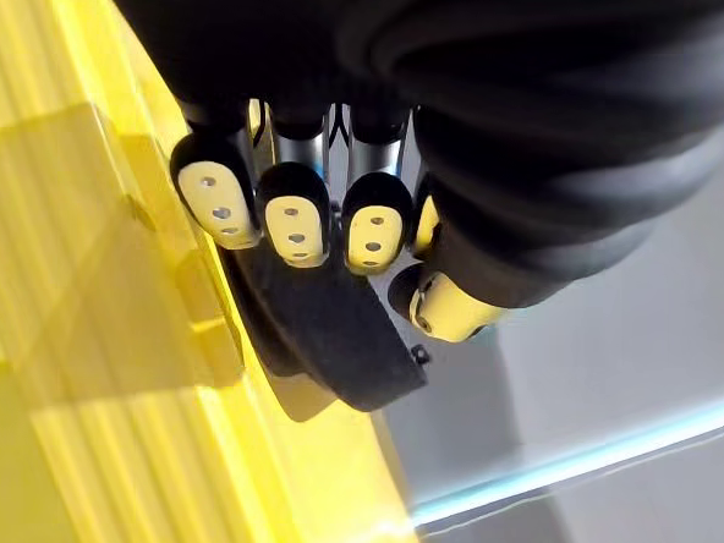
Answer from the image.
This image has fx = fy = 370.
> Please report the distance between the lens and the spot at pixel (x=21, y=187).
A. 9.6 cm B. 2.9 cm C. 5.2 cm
A. 9.6 cm
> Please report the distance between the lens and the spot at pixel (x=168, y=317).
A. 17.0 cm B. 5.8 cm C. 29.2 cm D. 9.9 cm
D. 9.9 cm
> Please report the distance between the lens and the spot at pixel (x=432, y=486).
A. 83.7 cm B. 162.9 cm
A. 83.7 cm
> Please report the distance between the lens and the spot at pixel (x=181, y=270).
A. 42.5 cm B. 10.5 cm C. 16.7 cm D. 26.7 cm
B. 10.5 cm
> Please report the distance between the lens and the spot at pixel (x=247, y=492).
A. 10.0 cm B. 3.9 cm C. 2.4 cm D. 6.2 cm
A. 10.0 cm
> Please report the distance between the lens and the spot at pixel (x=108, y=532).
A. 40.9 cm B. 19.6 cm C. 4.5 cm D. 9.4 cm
D. 9.4 cm
